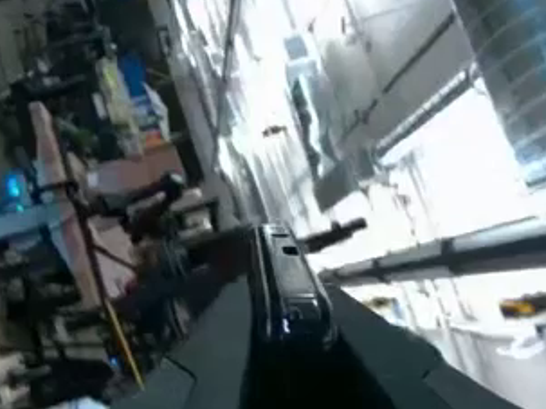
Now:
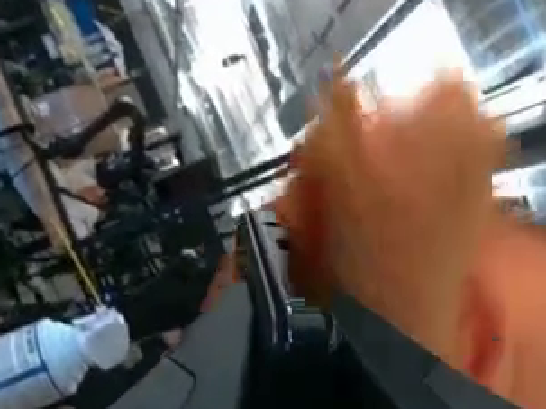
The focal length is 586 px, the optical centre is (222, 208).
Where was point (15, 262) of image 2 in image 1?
[43, 315]
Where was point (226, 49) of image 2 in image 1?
[267, 120]
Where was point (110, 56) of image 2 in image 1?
[155, 119]
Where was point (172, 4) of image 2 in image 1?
[218, 72]
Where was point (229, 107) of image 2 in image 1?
[266, 176]
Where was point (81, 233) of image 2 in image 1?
[113, 292]
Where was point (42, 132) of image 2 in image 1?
[85, 190]
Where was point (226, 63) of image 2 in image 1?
[266, 133]
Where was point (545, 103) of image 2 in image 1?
out of view
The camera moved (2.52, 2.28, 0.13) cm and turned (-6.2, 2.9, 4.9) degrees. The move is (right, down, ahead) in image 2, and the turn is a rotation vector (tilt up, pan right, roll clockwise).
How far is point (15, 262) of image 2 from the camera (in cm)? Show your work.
Match in image 1: (43, 315)
Lens distortion: small
Without the rotation = (43, 315) rotated by (6.2, -2.9, -4.9) degrees = (20, 268)
Shift in y = 268 − 262 = 6 px, too small to triangulate
Depth by eye ≈ 336.2 cm
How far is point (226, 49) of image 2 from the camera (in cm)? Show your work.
Match in image 1: (267, 120)
Lens distortion: small
Without the rotation = (267, 120) rotated by (6.2, -2.9, -4.9) degrees = (227, 52)
Shift in y = 52 − 49 = 3 px, too small to triangulate
Depth by eye ≈ 514.5 cm
